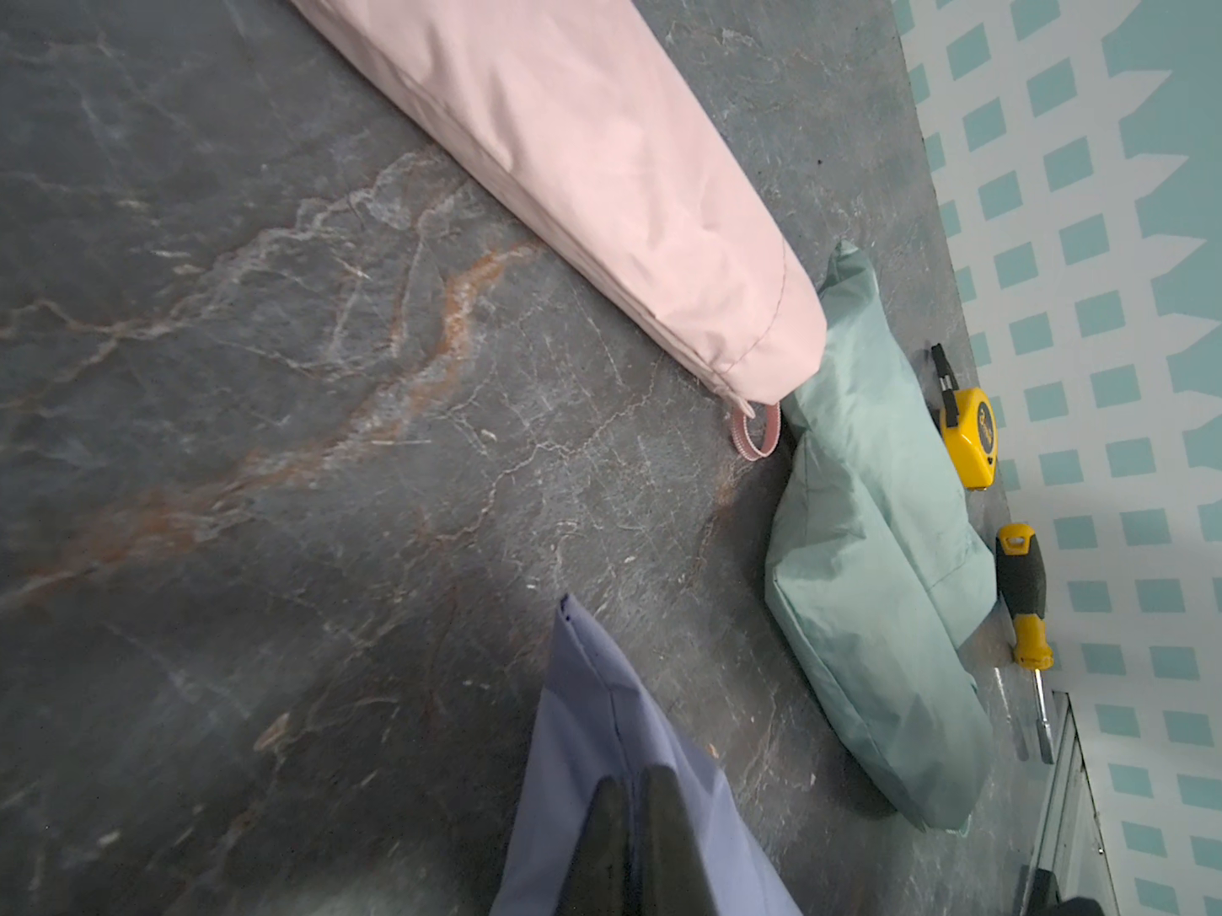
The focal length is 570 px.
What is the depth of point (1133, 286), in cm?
47.0
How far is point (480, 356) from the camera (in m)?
0.145
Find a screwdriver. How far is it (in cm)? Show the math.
Pixel: (1018, 556)
Opposite edges: (1013, 524), (1047, 761)
Span in the image = √((1047 - 1013)² + (761 - 524)²) = 239 px
True span ≈ 18.4 cm
Depth = focal length · true span / span in the image = 570 · 18.4 / 239 = 43.9 cm
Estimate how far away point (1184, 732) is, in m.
0.522
